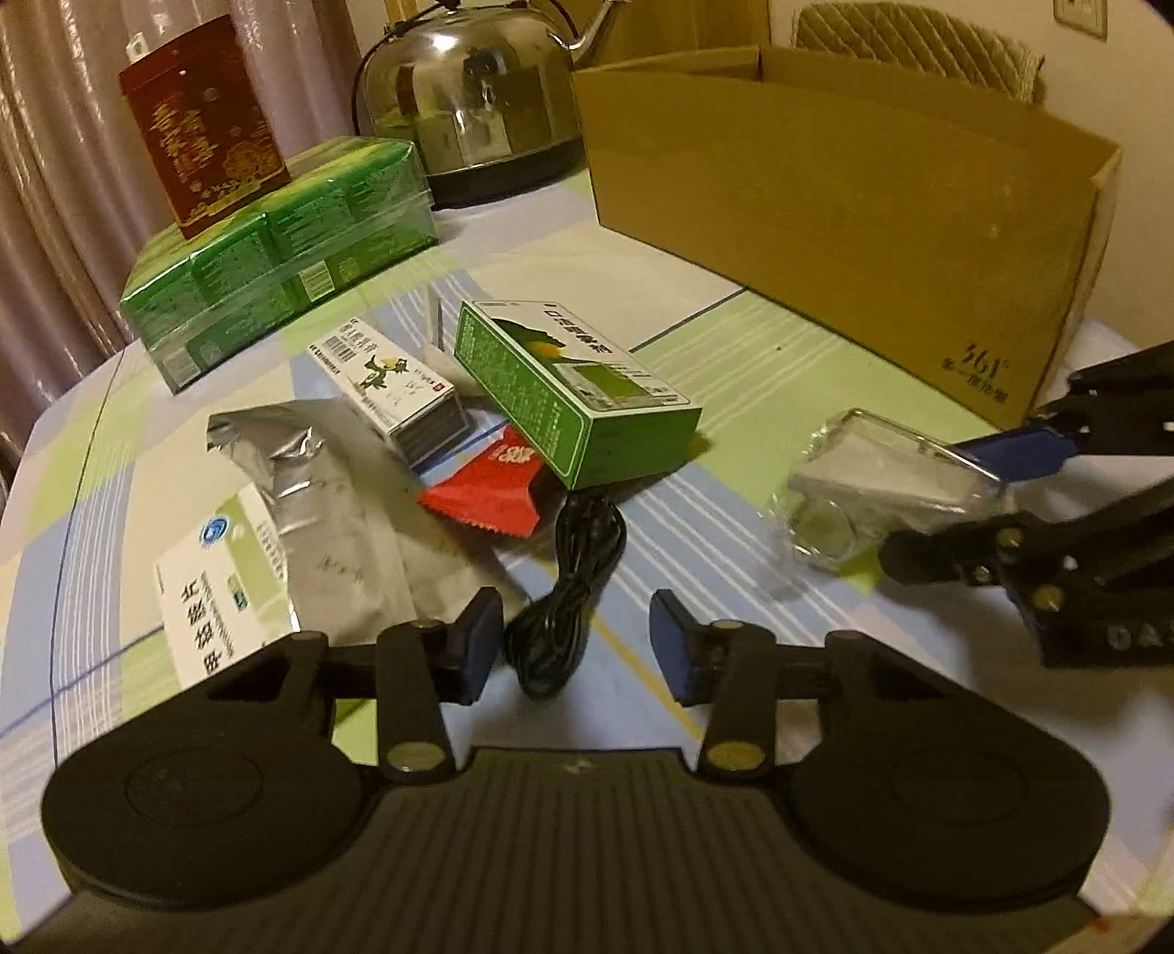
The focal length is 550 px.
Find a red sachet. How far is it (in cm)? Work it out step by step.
Position in the image: (491, 487)
Opposite edges: (464, 523), (544, 460)
Size in the image = √((544 − 464)² + (523 − 460)²) = 102 px
True size ≈ 3.8 cm
Distance = focal length × true size / size in the image = 550 × 3.8 / 102 = 20.5 cm
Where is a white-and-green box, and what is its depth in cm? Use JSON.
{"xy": [213, 587], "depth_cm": 18.8}
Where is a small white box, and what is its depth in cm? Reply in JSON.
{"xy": [396, 388], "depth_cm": 25.3}
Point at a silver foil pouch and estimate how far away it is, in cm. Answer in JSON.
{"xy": [322, 505], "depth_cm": 16.7}
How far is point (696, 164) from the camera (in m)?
0.280
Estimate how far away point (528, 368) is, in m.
0.210
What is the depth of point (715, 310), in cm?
30.3
